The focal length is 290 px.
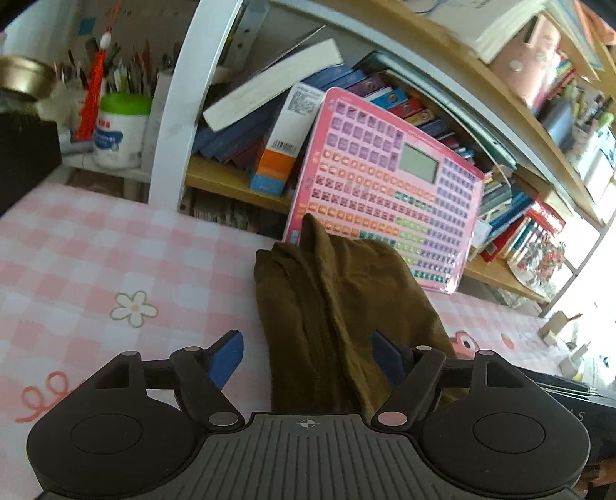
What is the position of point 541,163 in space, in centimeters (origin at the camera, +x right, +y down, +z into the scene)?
(51.8, -22.7, 45.6)

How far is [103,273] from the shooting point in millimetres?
207

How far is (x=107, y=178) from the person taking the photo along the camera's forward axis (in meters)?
0.332

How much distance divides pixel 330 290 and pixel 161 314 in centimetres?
13.6

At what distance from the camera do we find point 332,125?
0.996ft

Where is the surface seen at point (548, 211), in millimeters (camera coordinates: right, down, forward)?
(585, -131, 514)

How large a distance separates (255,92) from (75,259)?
238 millimetres

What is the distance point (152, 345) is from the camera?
184 mm

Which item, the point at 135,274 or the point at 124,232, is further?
the point at 124,232

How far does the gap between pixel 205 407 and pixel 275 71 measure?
0.295 meters

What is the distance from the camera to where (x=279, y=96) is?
30.2 centimetres

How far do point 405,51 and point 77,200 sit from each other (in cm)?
49.7

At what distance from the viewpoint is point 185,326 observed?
8.28 inches

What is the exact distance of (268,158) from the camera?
0.324 metres

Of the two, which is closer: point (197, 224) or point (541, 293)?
point (197, 224)

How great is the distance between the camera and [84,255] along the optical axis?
21.0 cm

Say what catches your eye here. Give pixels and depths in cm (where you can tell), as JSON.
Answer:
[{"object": "pink keyboard toy", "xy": [385, 185], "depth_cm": 34.7}, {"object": "black box", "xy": [23, 162]}, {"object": "green lid", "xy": [126, 103], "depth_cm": 28.7}, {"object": "pink checked tablecloth", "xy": [116, 250], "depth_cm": 23.4}, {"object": "olive-brown garment", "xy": [327, 300], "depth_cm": 20.4}]

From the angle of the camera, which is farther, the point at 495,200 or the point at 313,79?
the point at 495,200
